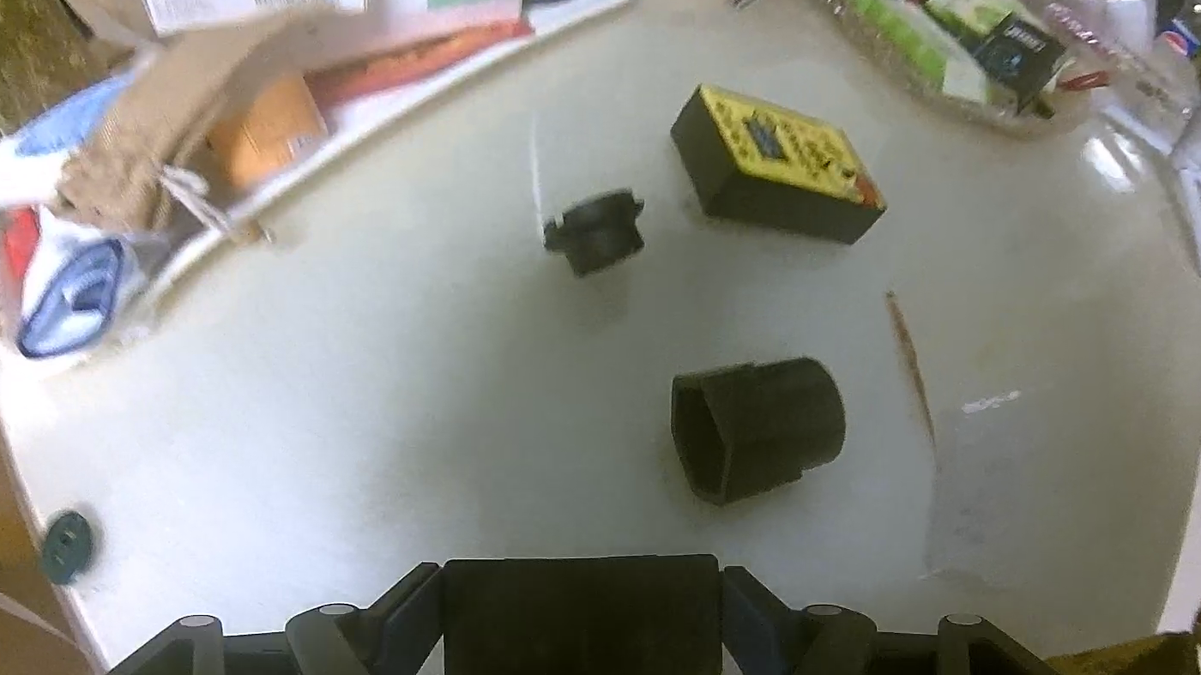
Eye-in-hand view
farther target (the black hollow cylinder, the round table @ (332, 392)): the round table
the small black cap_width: 36 mm
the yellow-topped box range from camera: 227 mm
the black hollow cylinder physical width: 41 mm
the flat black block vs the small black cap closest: the flat black block
